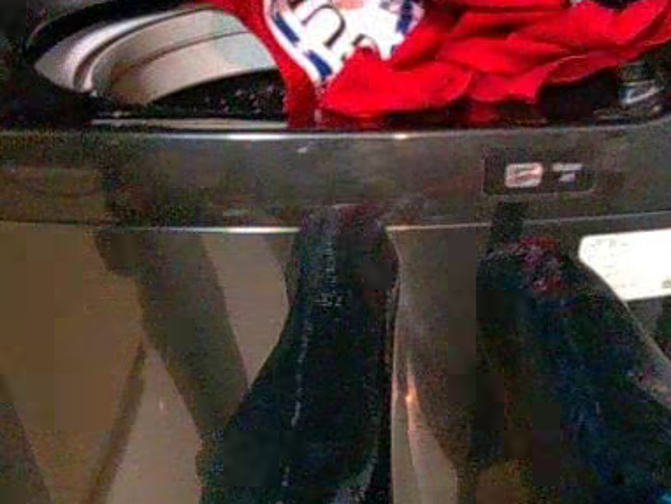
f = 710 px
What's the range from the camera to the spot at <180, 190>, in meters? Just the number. 0.37
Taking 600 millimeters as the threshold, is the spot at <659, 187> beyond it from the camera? No.
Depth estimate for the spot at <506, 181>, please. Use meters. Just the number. 0.34
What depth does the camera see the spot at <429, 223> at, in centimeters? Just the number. 36
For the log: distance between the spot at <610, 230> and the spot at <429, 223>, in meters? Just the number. 0.09
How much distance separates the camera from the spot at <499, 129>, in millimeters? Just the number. 334
